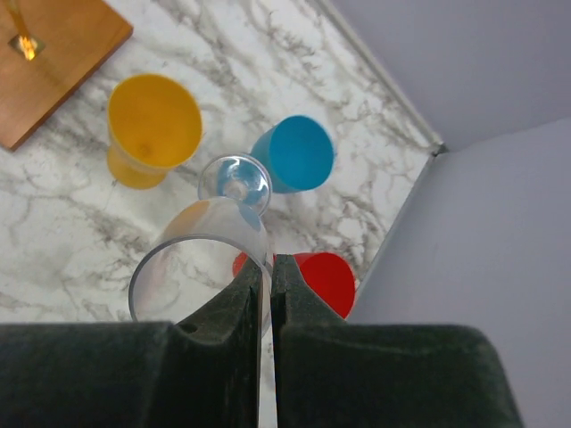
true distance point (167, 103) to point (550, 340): 47 cm.
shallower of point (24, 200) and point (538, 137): Point (24, 200).
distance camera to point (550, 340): 38 cm.
